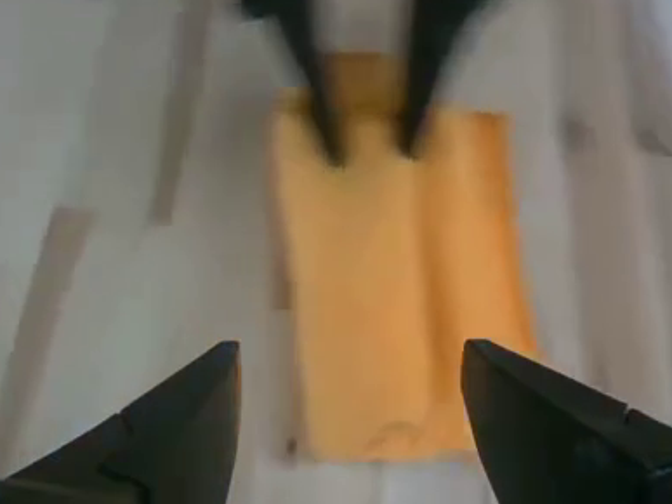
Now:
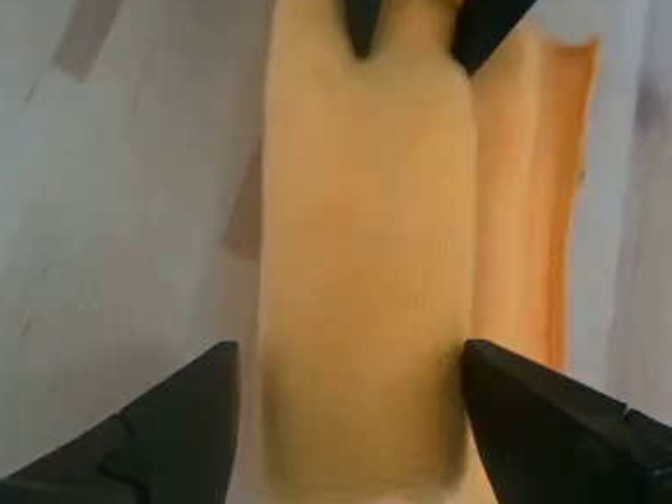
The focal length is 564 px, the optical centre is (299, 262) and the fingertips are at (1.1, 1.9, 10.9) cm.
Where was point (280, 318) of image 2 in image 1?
[309, 342]
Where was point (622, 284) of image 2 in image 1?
[581, 276]
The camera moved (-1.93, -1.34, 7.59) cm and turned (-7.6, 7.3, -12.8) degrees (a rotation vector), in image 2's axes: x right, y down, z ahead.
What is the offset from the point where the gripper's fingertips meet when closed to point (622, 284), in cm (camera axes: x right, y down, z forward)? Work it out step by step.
In image 1: (581, 276)
Lens distortion: small
Corrected for the turn = (581, 276) rotated by (7.6, -7.3, 12.8) degrees = (495, 254)
Disparity in x = 495 − 622 = -127 px
Pixels from centre = 495 − 299 = 196 px
Depth = (focal length × move right − pixels from centre × move ahead) / disparity = (564 × (-1.93) − 196 × 7.59) / (-127) = (-1088.52 − 1487.64) / (-127) = -2576.16 / (-127) = 20.3 cm
Right of the camera = (x − centre x) × depth / focal length = (622 − 299) × 20.3 / 564 = 11.6 cm
Down from the camera = (y − centre y) × depth / focal length = (284 − 262) × 20.3 / 564 = 0.8 cm
From the fingertips = (right, down, depth) − fingertips = (11.6, 0.8, 20.3) − (1.1, 1.9, 10.9) = (10.5, -1.1, 9.4) cm
Would closing now pinch that exact spot? no
